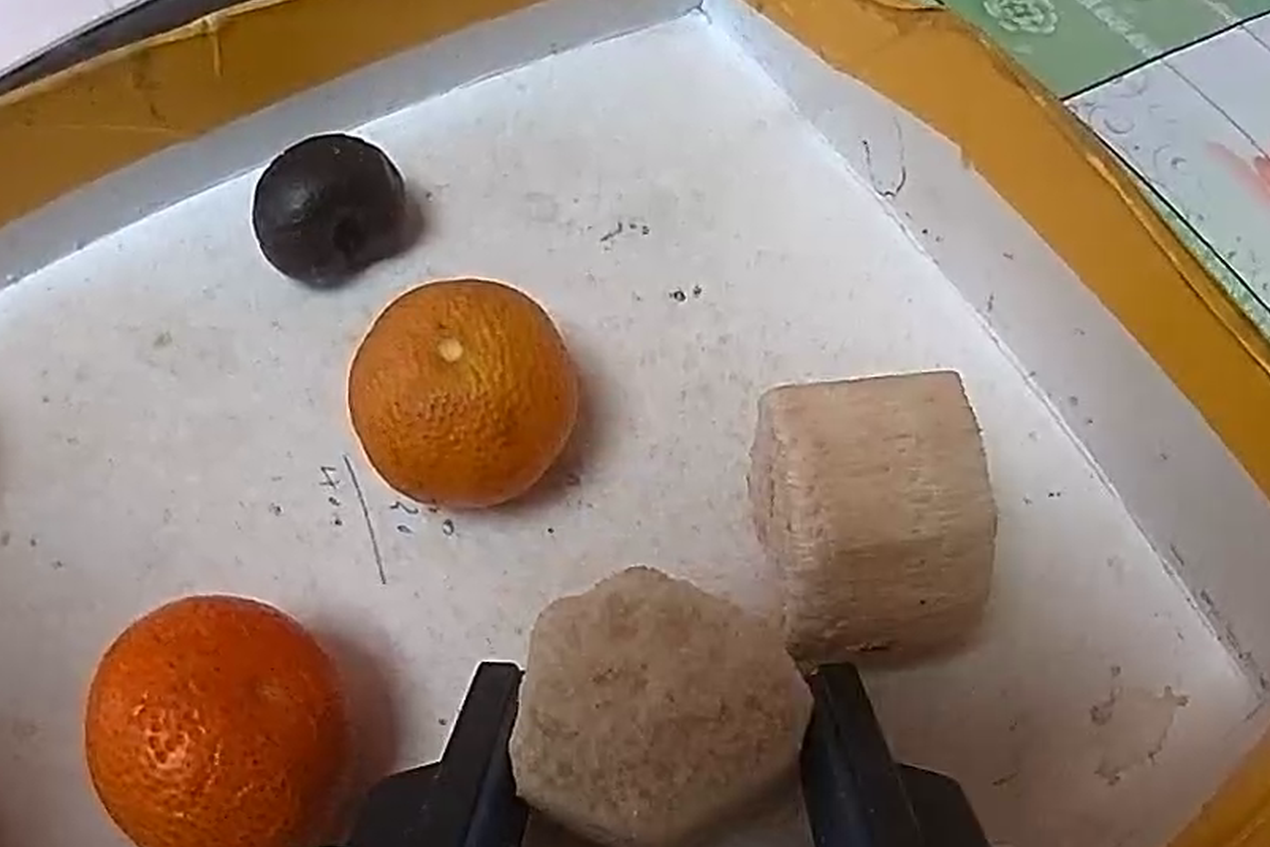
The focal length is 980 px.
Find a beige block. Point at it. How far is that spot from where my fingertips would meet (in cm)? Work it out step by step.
Where the fingertips would meet: at (668, 707), depth ≈ 12.9 cm
Beige block: at (866, 478), depth ≈ 11.3 cm
Forward = object depth − fingertip depth = 11.3 − 12.9 = -1.6 cm
Right of the fingertips ≈ 2.3 cm
Down from the fingertips ≈ -3.2 cm
Total distance = √(forward² + right² + down²) = √((-1.6)² + 2.3² + (-3.2)²) = 4.3 cm
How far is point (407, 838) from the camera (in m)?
0.08
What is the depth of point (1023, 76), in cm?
13.4
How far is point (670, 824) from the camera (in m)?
0.09
